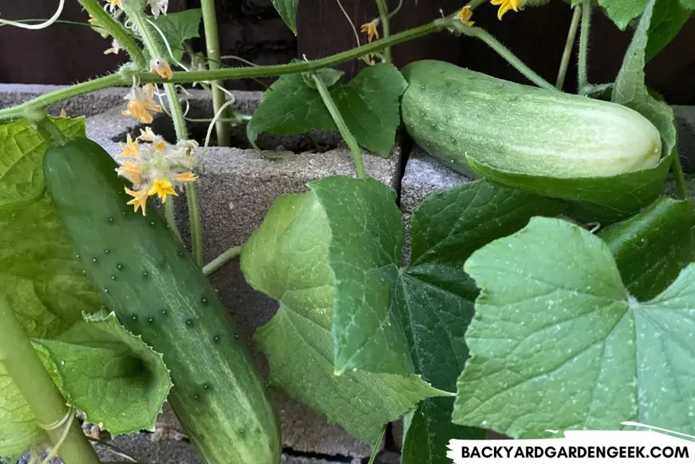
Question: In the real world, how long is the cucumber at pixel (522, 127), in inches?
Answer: My estimate is 6.3 in.

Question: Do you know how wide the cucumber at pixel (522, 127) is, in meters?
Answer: I'd estimate 0.053 m.

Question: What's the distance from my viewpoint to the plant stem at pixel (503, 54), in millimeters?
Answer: Maybe 530 mm.

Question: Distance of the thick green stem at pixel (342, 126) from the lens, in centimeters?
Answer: Approximately 51.8 cm.

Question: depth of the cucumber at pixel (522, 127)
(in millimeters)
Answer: It's roughly 480 mm from the lens.

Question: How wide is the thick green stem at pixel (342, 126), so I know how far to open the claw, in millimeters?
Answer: I'd say 6 mm.

